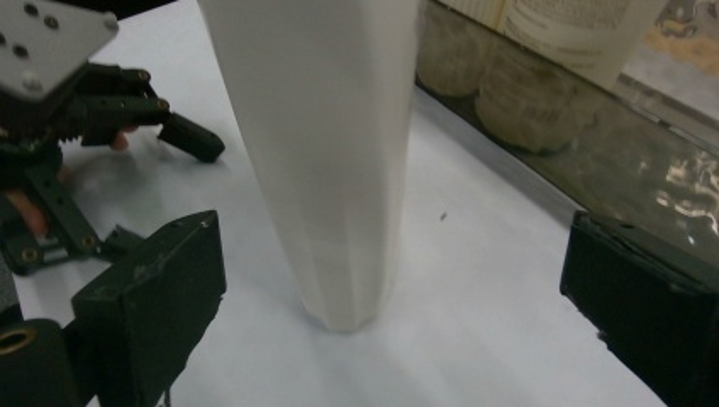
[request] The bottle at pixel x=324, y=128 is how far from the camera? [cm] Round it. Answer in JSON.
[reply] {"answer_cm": 9}
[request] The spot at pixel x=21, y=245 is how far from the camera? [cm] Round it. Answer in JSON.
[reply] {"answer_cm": 17}
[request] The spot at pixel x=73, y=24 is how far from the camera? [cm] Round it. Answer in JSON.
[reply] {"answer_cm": 16}
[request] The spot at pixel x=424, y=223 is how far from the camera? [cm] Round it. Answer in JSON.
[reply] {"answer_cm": 23}
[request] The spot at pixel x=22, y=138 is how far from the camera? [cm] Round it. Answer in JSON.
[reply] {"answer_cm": 17}
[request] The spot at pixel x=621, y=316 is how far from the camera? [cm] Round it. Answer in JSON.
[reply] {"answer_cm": 7}
